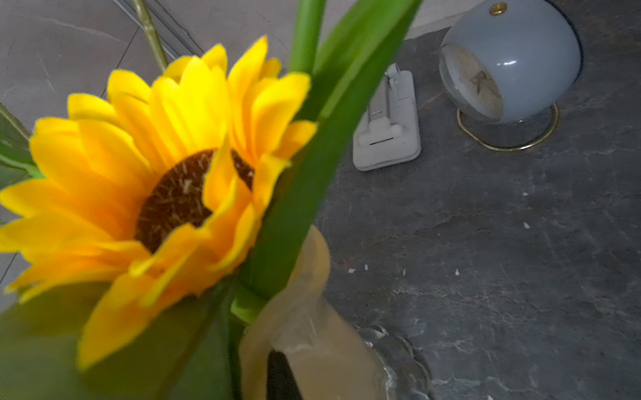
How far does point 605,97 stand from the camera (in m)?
0.301

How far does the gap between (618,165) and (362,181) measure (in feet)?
0.603

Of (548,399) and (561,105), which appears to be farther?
(561,105)

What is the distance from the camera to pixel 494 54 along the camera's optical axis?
0.829 feet

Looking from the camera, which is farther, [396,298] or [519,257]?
[396,298]

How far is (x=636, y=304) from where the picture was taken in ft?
0.818

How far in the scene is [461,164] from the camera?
33.0 cm

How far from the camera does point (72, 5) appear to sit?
0.393 meters

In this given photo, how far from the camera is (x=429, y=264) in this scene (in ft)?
1.017

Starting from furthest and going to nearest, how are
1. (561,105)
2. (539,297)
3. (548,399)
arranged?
1. (561,105)
2. (539,297)
3. (548,399)

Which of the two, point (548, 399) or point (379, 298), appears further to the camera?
point (379, 298)

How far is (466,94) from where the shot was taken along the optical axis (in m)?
0.307

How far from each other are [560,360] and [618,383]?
0.024 meters

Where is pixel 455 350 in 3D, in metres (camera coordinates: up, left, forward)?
(-0.101, -0.093, 0.277)

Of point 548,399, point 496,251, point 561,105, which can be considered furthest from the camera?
point 561,105

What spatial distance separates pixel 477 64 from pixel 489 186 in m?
0.095

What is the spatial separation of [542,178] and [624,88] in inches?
3.27

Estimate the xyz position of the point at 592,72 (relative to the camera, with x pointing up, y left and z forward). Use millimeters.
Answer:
(96, -210, 313)

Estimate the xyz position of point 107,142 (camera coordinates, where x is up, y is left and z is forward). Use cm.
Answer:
(1.5, 5.9, 8.2)

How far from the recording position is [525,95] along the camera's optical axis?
0.258 m

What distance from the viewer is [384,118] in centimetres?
35.9

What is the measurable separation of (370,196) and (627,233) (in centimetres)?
17.5

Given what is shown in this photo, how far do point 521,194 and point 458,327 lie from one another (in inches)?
4.25
